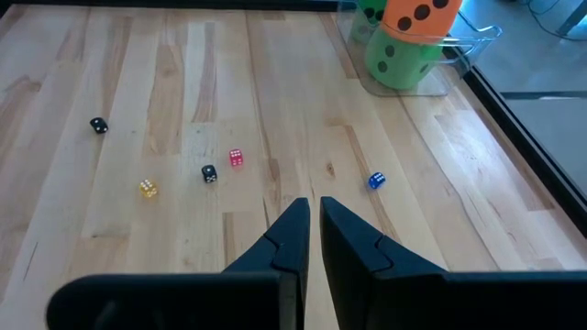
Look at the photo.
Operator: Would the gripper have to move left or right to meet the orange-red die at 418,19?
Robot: right
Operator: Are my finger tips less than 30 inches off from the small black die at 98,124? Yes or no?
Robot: Yes.
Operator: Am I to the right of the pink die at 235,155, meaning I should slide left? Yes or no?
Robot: Yes.
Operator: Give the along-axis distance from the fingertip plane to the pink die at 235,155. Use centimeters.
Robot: 22.9
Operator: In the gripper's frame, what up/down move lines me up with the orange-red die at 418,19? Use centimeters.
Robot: up 9.4
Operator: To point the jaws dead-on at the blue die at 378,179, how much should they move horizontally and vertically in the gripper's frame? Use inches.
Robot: right 3.4, down 3.2
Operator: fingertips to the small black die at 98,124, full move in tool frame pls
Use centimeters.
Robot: left 23.4, down 2.1, forward 24.0
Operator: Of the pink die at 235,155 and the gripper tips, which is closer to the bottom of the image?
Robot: The gripper tips.
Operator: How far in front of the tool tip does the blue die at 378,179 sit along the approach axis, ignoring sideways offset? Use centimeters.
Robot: 21.7
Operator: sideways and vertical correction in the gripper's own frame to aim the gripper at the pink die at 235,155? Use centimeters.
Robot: left 7.6, down 5.6
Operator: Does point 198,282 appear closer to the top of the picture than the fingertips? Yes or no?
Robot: No.
